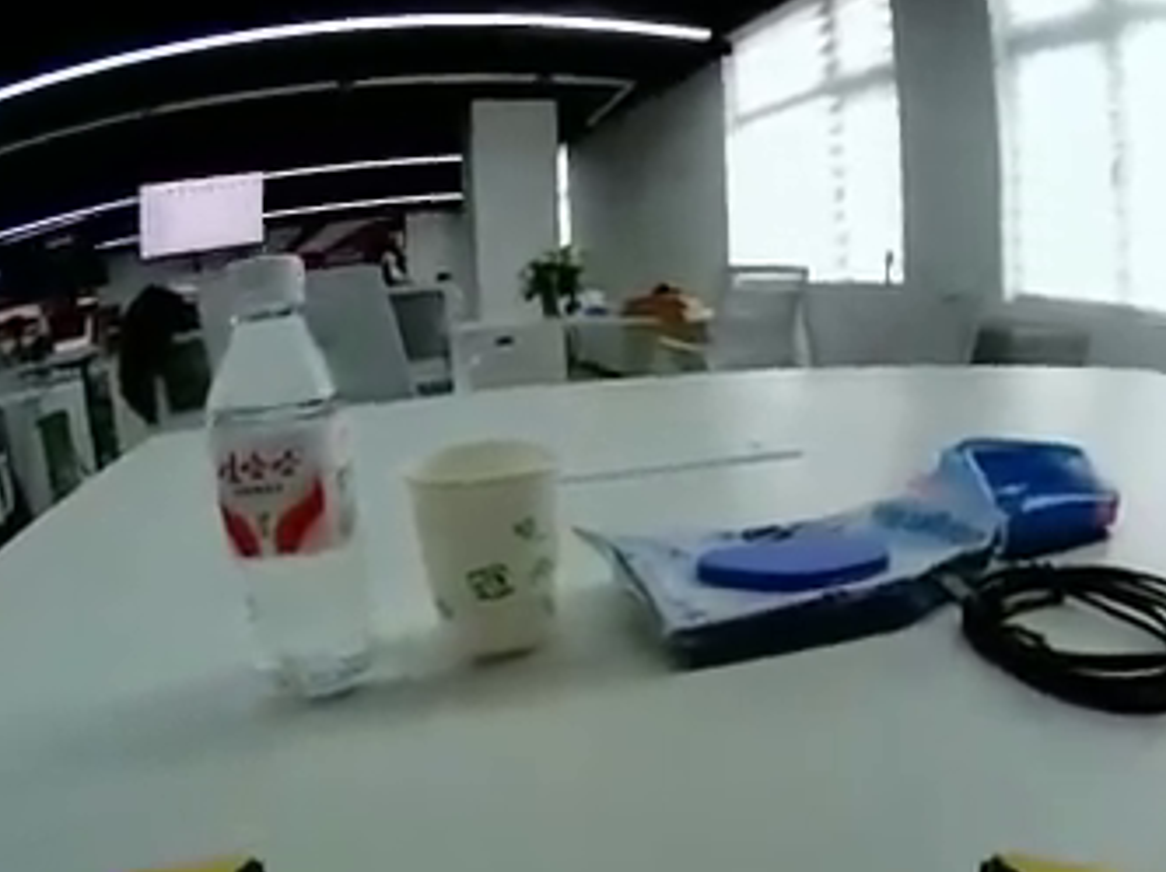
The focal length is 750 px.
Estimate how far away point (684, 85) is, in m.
4.742
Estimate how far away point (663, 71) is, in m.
4.945
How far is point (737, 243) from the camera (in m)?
4.548
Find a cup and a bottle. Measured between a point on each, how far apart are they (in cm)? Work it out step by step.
Cup: pixel (481, 492), depth ≈ 28.5 cm
Bottle: pixel (278, 425), depth ≈ 24.7 cm
Gap across the image ≈ 7.4 cm
Depth gap = 28.5 - 24.7 = 3.8 cm
Straight-line distance = sqrt(gap across the image^2 + depth gap^2) = sqrt(7.4^2 + 3.8^2) = 8.3 cm
